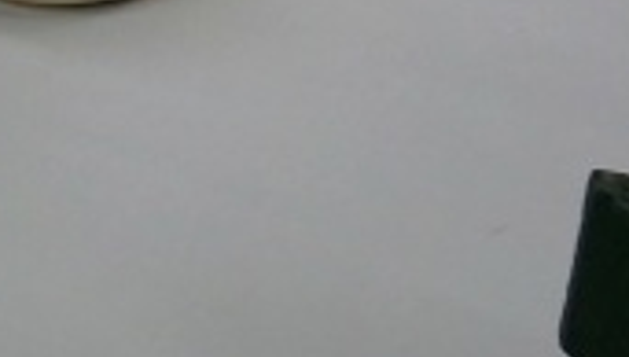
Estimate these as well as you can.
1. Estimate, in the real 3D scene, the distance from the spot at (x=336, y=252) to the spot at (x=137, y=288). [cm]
~5.0 cm
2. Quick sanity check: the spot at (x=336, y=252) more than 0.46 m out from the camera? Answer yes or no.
no
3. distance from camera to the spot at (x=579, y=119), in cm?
The camera is 26.5 cm from the spot at (x=579, y=119).
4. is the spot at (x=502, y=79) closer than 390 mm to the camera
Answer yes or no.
yes
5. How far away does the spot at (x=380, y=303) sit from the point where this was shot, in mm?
Its depth is about 190 mm.
